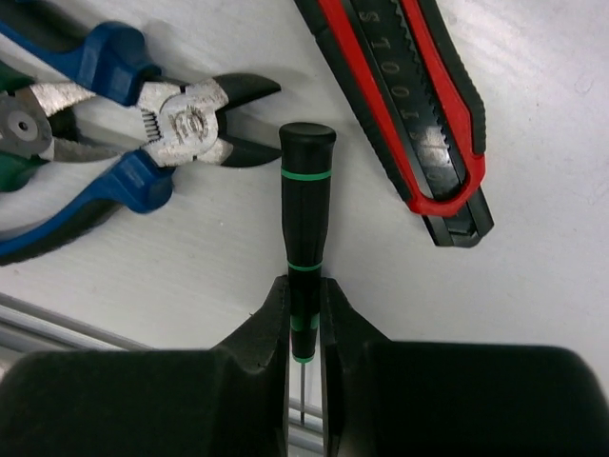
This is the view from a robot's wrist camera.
1. Identify the one closer to the camera: the surface at <431, 41> or the green-black precision screwdriver at <306, 205>.
The surface at <431, 41>.
2. what depth is the red-and-black utility knife at <409, 105> at
Use inches.
4.1 inches.
3. Would you say the surface at <145, 28> sits under 6 inches away from the camera? Return a boolean.
True
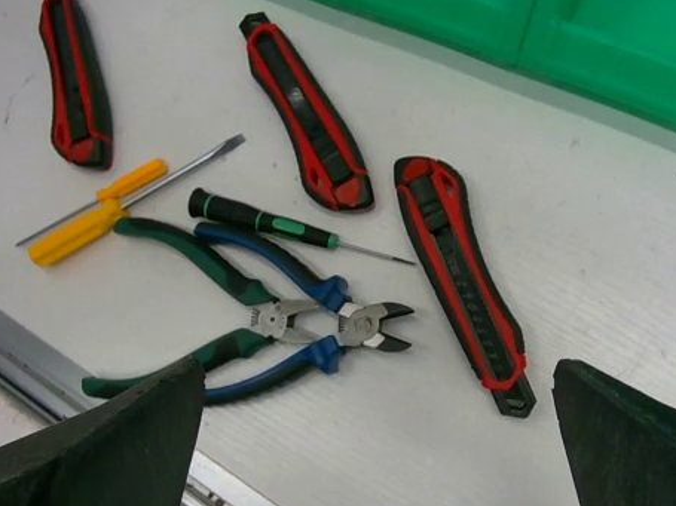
4. Identify the one closer to the camera: the surface at <42, 485> or the surface at <149, 202>.
The surface at <42, 485>.
5. what depth is the yellow screwdriver at <100, 209> at
Use inches.
15.4 inches.
6. Would you say the green-black precision screwdriver at <274, 220> sits under 6.6 inches away from the camera? Return a boolean.
False
